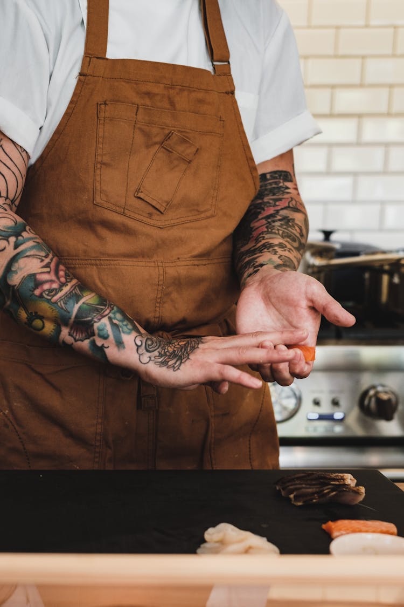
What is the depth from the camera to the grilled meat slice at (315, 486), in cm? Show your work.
Opposite edges: (276, 489), (364, 488)
True size across the view ≈ 11.9 cm
Size in pixels = √((364 - 276)² + (489 - 488)²) = 88 px
Focal length ≈ 640 px
Distance from the camera = focal length × true size / size in pixels = 640 × 11.9 / 88 = 86.5 cm
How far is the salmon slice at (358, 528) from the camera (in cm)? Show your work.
Opposite edges: (323, 530), (395, 526)
True size across the view ≈ 8.6 cm
Size in pixels = √((395 - 323)² + (530 - 526)²) = 72 px
Distance from the camera = focal length × true size / size in pixels = 640 × 8.6 / 72 = 76.4 cm
